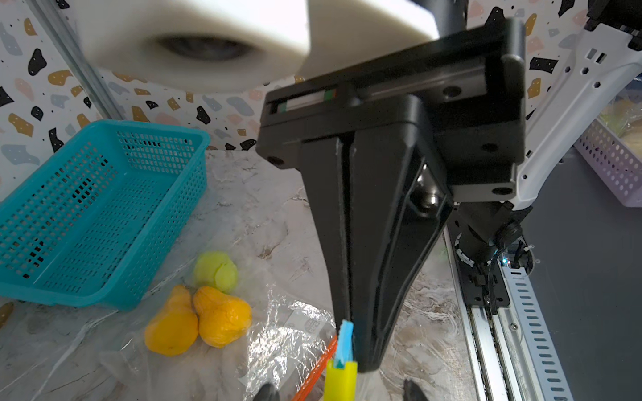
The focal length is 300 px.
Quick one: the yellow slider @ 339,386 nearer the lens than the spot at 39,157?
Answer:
yes
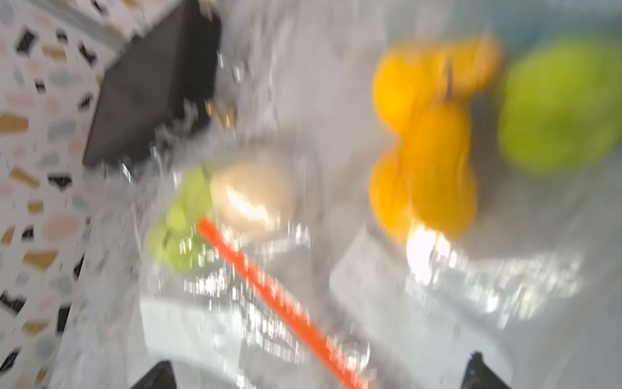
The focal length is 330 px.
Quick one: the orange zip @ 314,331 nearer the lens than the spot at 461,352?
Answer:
no
